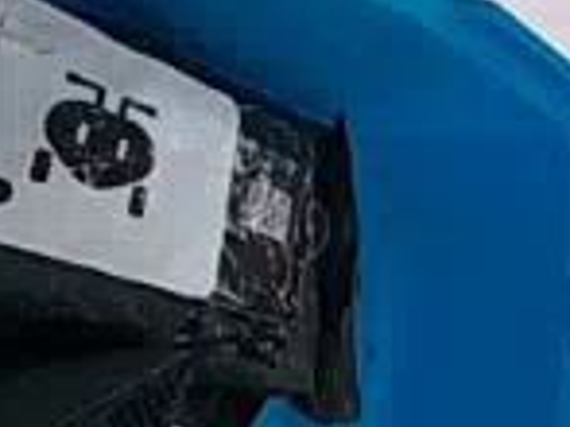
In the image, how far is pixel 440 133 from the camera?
26.8 centimetres

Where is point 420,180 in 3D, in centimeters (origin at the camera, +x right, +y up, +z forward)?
(4.5, 1.1, 27.8)

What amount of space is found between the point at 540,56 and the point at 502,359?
9.3 cm

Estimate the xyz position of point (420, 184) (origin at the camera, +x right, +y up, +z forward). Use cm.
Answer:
(4.5, 1.0, 27.9)

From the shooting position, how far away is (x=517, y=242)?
0.261m

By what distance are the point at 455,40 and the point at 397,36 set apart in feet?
0.054

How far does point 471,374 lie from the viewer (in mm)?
259

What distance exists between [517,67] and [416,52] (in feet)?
0.107

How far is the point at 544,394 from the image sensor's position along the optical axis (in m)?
0.243

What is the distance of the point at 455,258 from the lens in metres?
0.273

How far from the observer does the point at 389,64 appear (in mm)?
239

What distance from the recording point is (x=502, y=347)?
255 millimetres

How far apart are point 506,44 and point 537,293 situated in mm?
77

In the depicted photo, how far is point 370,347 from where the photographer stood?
27.9cm

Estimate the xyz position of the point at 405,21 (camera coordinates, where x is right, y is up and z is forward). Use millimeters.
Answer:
(32, 51, 219)

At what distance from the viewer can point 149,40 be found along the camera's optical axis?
0.753 ft
